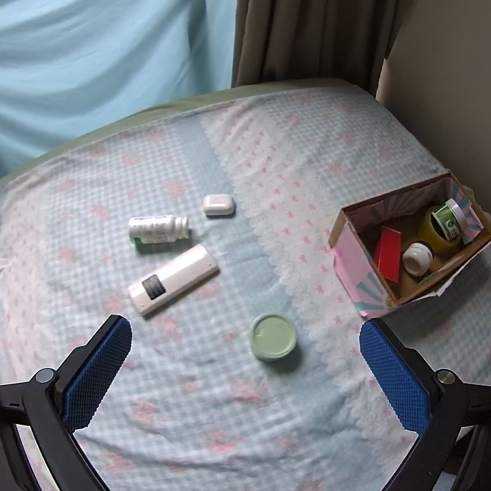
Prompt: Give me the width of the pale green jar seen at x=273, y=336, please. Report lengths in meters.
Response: I'd estimate 0.067m.

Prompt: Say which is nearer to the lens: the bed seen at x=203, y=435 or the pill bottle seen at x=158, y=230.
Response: The closer one is the bed.

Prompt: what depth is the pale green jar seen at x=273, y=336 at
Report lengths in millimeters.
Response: The pale green jar seen at x=273, y=336 sits about 366mm away.

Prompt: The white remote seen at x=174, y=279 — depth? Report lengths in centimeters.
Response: I'd estimate 43.1cm.

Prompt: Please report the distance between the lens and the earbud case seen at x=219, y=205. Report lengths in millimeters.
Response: Roughly 502mm.

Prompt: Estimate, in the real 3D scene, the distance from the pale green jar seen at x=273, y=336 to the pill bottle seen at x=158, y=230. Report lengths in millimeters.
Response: That's roughly 257mm.

